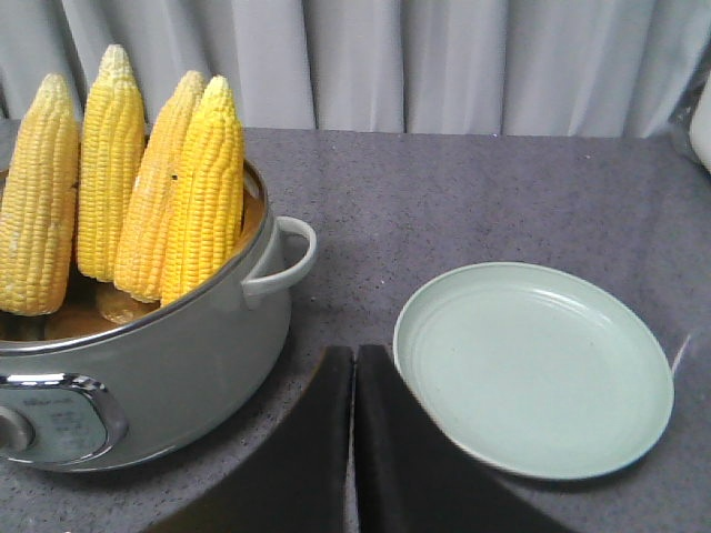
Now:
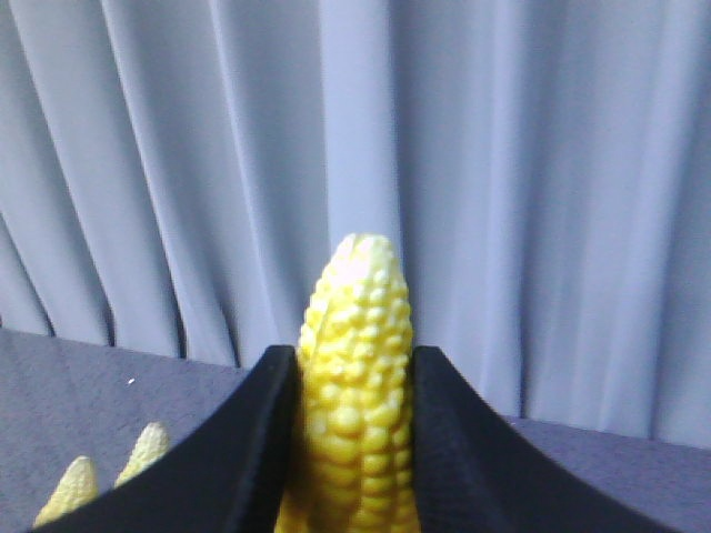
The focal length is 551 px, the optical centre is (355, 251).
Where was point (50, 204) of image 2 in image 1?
out of view
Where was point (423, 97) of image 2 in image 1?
out of view
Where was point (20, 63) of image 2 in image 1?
out of view
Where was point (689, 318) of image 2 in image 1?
[531, 18]
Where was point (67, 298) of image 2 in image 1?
out of view
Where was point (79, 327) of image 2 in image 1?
out of view
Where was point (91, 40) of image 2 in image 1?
out of view
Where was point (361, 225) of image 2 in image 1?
out of view
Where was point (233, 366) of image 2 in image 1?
hidden
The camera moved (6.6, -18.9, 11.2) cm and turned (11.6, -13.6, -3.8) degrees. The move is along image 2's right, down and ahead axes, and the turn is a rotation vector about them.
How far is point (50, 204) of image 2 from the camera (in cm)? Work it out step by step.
Same point in image 1: out of view, so can't triangulate
Depth by eye ≈ 76.6 cm
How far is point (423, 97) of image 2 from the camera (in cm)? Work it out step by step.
Same point in image 1: out of view, so can't triangulate
Depth by eye ≈ 52.0 cm
